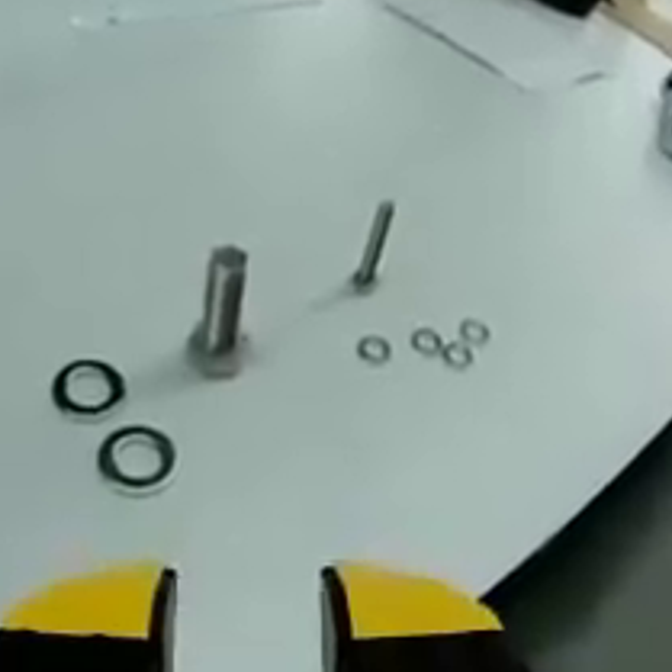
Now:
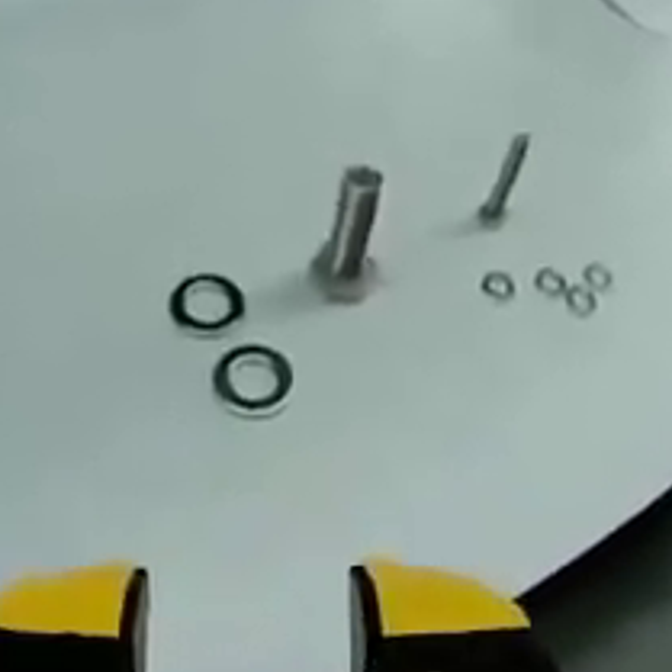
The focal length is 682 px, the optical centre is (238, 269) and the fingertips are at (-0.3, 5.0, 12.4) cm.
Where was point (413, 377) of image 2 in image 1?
[292, 445]
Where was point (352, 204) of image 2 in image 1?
[220, 284]
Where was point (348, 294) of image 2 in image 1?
[224, 369]
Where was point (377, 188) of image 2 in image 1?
[242, 267]
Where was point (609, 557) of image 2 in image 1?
[510, 599]
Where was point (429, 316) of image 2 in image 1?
[306, 384]
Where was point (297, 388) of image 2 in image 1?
[180, 464]
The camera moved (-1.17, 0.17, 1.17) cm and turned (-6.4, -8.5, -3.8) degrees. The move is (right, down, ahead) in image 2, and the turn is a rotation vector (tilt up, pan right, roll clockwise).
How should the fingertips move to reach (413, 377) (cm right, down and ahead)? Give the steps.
Same point in image 1: (292, 445)
Lens distortion: too large to triangulate
Depth by eye: about 30.2 cm
Right of the camera: about 8.0 cm
Down from the camera: about 4.9 cm
From the fingertips = (right, down, depth) - fingertips = (8.0, 4.9, 30.2) - (-0.3, 5.0, 12.4) = (8.3, -0.1, 17.8) cm
Would the fingertips close on that exact spot? no
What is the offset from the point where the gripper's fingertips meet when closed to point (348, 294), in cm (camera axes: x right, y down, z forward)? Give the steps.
Same point in image 1: (224, 369)
Lens distortion: too large to triangulate
Depth by eye: about 33.1 cm
Right of the camera = (x - centre x) * depth / focal length = (348 - 238) * 33.1 / 682 = 5.3 cm
Down from the camera = (y - centre y) * depth / focal length = (294 - 269) * 33.1 / 682 = 1.2 cm
From the fingertips = (right, down, depth) - fingertips = (5.3, 1.2, 33.1) - (-0.3, 5.0, 12.4) = (5.6, -3.8, 20.7) cm
Would the fingertips close on that exact spot? no
